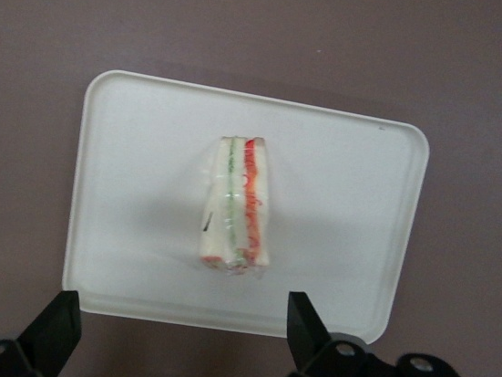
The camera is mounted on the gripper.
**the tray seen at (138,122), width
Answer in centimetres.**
About 26.8 centimetres, judging by the image.

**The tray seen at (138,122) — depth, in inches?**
Roughly 14.8 inches.

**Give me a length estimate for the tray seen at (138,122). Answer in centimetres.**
That's around 38.5 centimetres.

